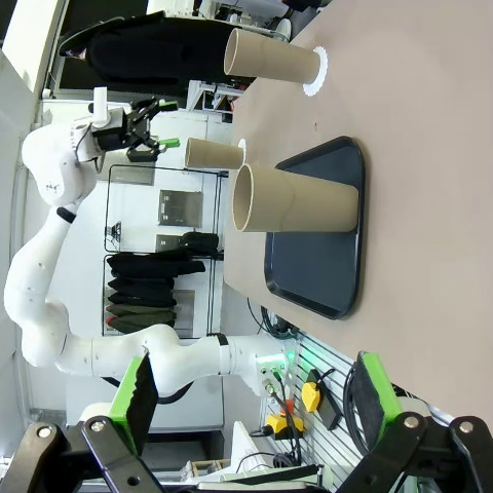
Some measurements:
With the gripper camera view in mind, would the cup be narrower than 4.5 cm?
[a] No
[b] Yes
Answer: [a]
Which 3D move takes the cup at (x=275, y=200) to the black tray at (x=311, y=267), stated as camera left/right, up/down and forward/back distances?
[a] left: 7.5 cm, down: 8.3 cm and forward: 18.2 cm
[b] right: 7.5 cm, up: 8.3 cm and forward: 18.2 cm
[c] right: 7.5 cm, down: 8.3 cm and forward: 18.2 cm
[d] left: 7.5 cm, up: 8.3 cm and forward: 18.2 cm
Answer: [c]
